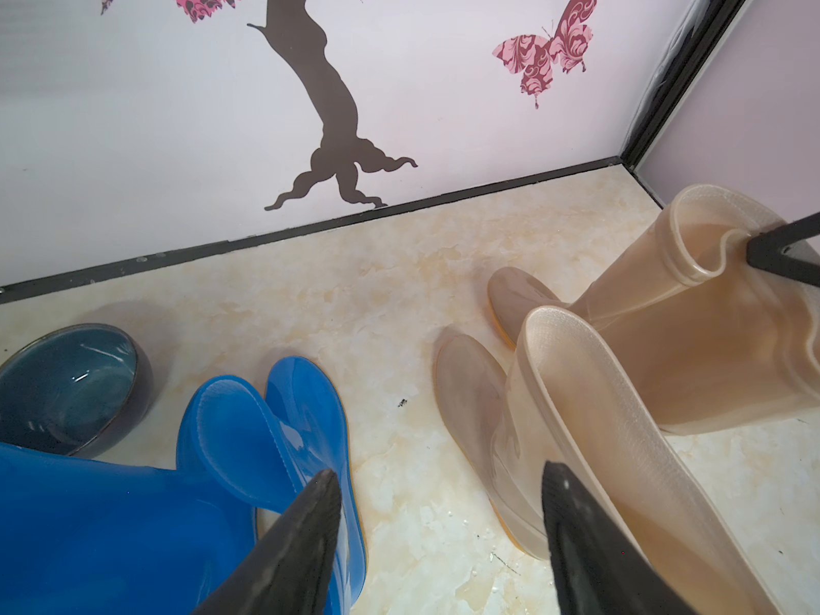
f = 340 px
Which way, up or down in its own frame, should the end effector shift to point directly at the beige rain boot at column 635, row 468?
down
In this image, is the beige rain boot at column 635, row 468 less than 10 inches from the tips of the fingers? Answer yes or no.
yes
